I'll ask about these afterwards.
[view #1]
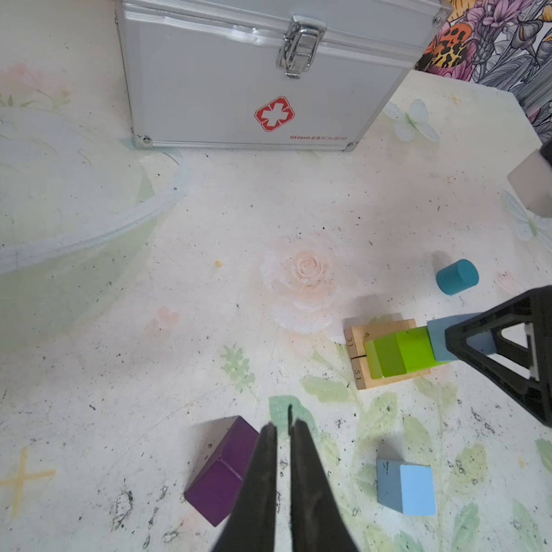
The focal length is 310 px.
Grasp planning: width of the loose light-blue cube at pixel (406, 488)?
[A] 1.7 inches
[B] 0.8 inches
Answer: [A] 1.7 inches
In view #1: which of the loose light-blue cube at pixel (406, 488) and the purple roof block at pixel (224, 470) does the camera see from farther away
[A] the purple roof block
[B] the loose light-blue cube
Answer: [B] the loose light-blue cube
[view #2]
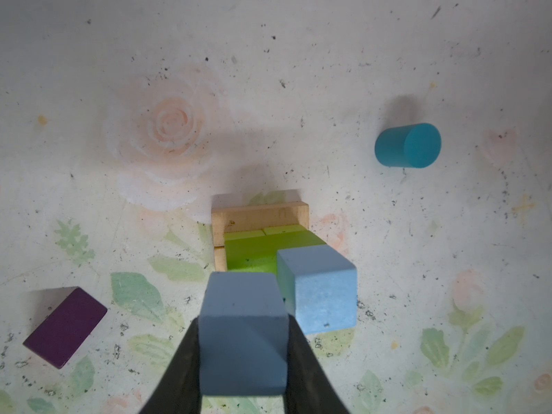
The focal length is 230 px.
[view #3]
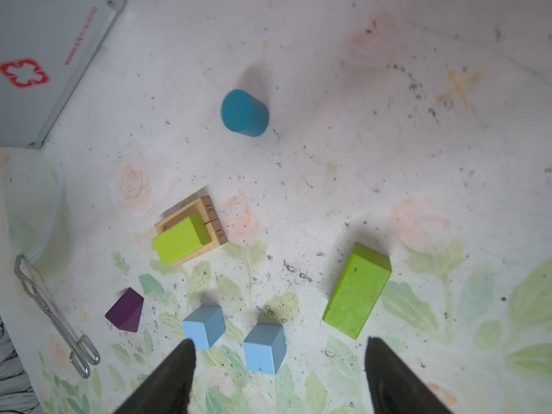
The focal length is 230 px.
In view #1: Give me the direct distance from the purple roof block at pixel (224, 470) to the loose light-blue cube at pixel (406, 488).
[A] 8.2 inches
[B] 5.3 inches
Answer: [B] 5.3 inches
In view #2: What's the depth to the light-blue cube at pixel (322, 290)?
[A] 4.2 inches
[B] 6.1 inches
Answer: [A] 4.2 inches
